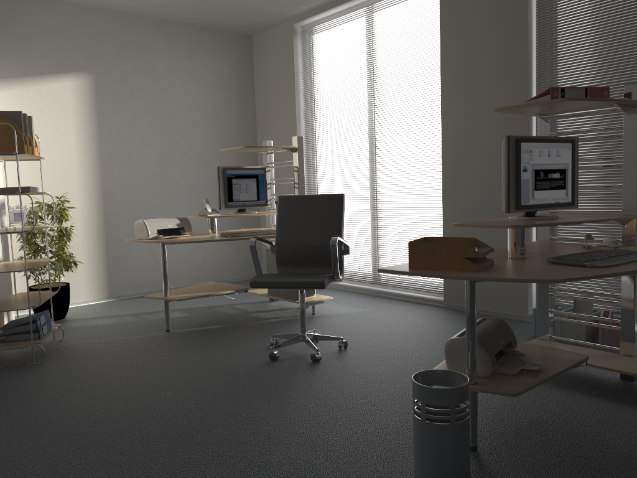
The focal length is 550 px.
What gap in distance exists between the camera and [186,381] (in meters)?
3.20

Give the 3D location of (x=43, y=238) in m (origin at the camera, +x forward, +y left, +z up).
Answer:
(5.01, 2.50, 0.01)

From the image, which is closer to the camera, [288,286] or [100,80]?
[288,286]

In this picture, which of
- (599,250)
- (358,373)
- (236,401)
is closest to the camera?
(599,250)

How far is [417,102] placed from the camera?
5.06 meters

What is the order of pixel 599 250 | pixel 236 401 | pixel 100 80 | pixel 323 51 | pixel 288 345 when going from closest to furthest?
pixel 599 250, pixel 236 401, pixel 288 345, pixel 100 80, pixel 323 51

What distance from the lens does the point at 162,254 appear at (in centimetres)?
430

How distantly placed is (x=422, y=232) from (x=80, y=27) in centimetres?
392

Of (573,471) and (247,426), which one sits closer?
(573,471)

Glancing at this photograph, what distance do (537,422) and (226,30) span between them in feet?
18.4

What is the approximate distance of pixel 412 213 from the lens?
5.33 m

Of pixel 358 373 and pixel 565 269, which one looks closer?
pixel 565 269

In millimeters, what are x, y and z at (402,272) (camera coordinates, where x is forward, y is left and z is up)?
(2274, -348, -140)

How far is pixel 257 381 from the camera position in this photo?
315 centimetres

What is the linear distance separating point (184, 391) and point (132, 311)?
238cm

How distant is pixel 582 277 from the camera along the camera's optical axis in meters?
2.01

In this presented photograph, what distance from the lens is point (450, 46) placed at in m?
4.64

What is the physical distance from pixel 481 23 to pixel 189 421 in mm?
3670

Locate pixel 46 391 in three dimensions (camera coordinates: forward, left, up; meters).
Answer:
(3.10, 1.53, -0.86)

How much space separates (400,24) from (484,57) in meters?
1.17

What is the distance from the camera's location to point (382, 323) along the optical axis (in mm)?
4404

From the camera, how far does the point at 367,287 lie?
5.74m

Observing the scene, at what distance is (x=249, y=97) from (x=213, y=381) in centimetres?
443
